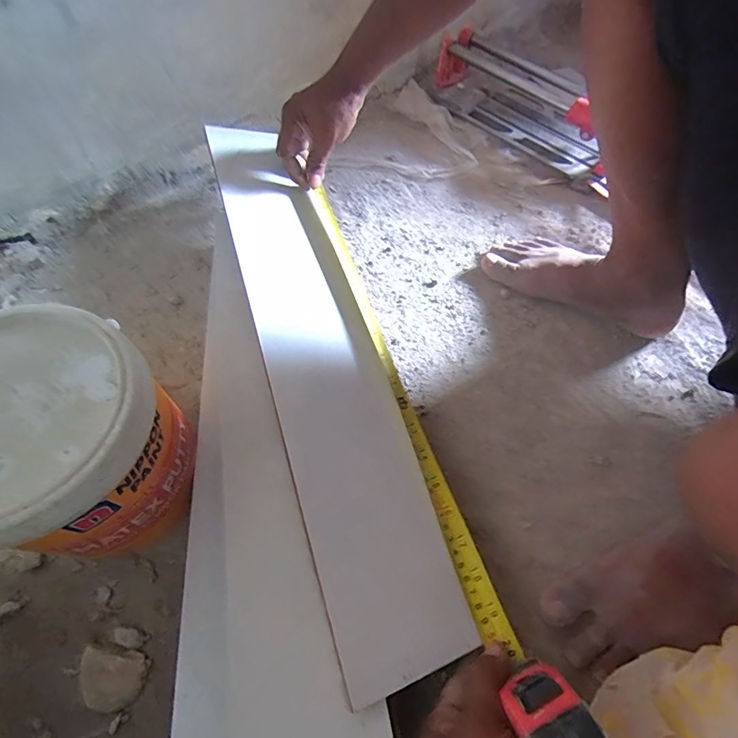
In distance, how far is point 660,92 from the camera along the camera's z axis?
27.3 centimetres

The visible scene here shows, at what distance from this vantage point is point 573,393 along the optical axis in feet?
1.521

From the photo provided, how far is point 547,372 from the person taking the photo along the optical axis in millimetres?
476

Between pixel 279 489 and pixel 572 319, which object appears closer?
pixel 279 489

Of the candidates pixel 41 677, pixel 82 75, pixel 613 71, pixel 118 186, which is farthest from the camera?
pixel 118 186

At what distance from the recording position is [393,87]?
2.341 ft

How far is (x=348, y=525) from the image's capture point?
1.050 feet

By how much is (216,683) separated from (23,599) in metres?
0.191

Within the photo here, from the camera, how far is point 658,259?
15.98 inches

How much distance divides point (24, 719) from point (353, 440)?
0.314 meters

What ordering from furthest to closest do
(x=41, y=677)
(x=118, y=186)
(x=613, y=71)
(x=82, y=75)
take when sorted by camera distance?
1. (x=118, y=186)
2. (x=82, y=75)
3. (x=41, y=677)
4. (x=613, y=71)

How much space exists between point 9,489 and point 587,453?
0.473m

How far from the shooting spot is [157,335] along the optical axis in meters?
0.469

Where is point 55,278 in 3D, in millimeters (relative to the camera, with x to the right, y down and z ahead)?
(-382, -110, 502)

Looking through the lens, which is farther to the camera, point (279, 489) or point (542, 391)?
point (542, 391)

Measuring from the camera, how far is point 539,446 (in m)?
0.434

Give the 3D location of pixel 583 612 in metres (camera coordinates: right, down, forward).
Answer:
(0.179, 0.203, 0.344)

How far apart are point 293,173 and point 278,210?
47 millimetres

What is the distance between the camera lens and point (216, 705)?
0.272m

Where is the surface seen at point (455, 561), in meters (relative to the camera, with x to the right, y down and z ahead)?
(0.068, 0.151, 0.323)

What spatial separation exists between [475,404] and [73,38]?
19.93 inches

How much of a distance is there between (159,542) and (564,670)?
1.165 ft
